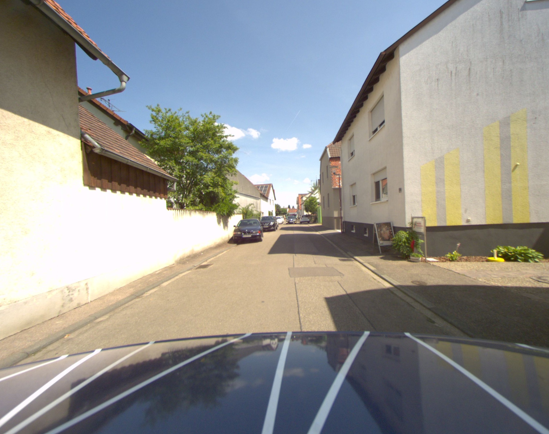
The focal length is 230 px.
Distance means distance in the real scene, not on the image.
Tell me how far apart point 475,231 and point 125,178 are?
10224 mm

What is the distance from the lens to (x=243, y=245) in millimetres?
14075

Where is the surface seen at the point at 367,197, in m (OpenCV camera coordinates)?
(4.69, -0.94, 11.15)

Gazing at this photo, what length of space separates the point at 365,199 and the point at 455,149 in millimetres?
4794

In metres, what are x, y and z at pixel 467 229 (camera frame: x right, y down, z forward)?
(6.18, 0.41, 6.90)

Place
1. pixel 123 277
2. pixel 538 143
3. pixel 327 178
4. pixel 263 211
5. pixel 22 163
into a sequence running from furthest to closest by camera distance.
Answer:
pixel 263 211 → pixel 327 178 → pixel 538 143 → pixel 123 277 → pixel 22 163

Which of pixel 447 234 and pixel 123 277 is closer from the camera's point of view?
pixel 123 277

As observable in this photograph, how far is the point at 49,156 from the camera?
13.5 ft

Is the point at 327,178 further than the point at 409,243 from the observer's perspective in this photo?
Yes

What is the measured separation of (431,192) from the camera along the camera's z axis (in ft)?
23.3

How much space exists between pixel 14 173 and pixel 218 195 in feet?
30.5

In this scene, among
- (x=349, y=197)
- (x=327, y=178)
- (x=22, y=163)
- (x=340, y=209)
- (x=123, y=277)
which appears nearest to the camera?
(x=22, y=163)

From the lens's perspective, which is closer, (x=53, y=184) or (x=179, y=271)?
(x=53, y=184)

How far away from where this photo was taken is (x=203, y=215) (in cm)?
1114

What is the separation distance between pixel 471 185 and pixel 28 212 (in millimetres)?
10513

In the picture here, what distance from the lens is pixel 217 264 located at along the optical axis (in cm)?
877

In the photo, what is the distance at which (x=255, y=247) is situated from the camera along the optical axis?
12.6 meters

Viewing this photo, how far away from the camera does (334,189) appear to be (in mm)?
20105

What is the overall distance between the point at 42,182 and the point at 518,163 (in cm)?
1161

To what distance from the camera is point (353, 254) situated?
9.23 m

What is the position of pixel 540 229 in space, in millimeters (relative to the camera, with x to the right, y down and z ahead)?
(8218, 387, 6484)

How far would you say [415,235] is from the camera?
276 inches

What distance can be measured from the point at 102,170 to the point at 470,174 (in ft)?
33.0
